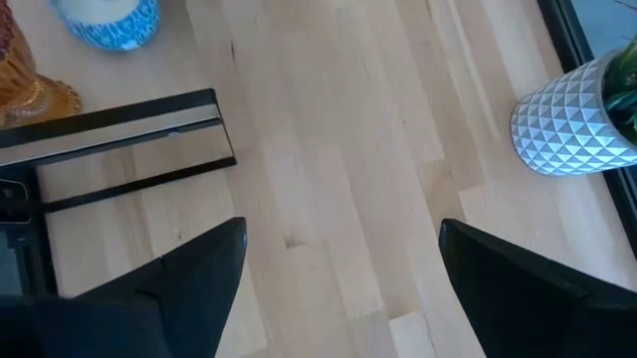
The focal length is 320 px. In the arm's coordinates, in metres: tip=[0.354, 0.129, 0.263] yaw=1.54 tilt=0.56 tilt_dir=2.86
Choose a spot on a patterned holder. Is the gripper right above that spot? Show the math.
Patterned holder: pixel (569, 142)
Going straight down, the gripper lands at: (290, 235)
Error right in the picture ≈ 0.324 m
Error up in the picture ≈ 0.107 m
Picture right, in the arm's axes = (cos(yaw), sin(yaw)) = (cos(1.54), sin(1.54)) = (0.031, 1.000)
Picture up, in the arm's axes = (-sin(yaw), cos(yaw)) = (-1.000, 0.031)
Move = error right · picture right + error up · picture up = 0.324 · (0.031, 1.000) + 0.107 · (-1.000, 0.031) = (-0.097, 0.327) m
New position = tip + move = (0.354, 0.129) + (-0.097, 0.327) = (0.257, 0.456) m
Distance to move = √((-0.097)² + 0.327²) = 0.341 m
Lined up (within 0.02 m)? 0.341 ≥ 0.02, so no
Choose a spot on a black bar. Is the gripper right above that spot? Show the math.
Black bar: pixel (92, 120)
Going straight down, the gripper lands at: (290, 235)
Error right in the picture ≈ -0.133 m
Error up in the picture ≈ 0.067 m
Picture right, in the arm's axes = (cos(yaw), sin(yaw)) = (cos(1.54), sin(1.54)) = (0.031, 1.000)
Picture up, in the arm's axes = (-sin(yaw), cos(yaw)) = (-1.000, 0.031)
Move = error right · picture right + error up · picture up = -0.133 · (0.031, 1.000) + 0.067 · (-1.000, 0.031) = (-0.071, -0.131) m
New position = tip + move = (0.354, 0.129) + (-0.071, -0.131) = (0.283, -0.002) m
Distance to move = √((-0.071)² + (-0.131)²) = 0.149 m
Lined up (within 0.02 m)? 0.149 ≥ 0.02, so no
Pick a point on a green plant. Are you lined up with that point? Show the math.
Green plant: pixel (620, 78)
Going straight down, the gripper lands at: (290, 235)
Error right in the picture ≈ 0.339 m
Error up in the picture ≈ 0.164 m
Picture right, in the arm's axes = (cos(yaw), sin(yaw)) = (cos(1.54), sin(1.54)) = (0.031, 1.000)
Picture up, in the arm's axes = (-sin(yaw), cos(yaw)) = (-1.000, 0.031)
Move = error right · picture right + error up · picture up = 0.339 · (0.031, 1.000) + 0.164 · (-1.000, 0.031) = (-0.153, 0.344) m
New position = tip + move = (0.354, 0.129) + (-0.153, 0.344) = (0.201, 0.473) m
Distance to move = √((-0.153)² + 0.344²) = 0.376 m
Lined up (within 0.02 m)? 0.376 ≥ 0.02, so no
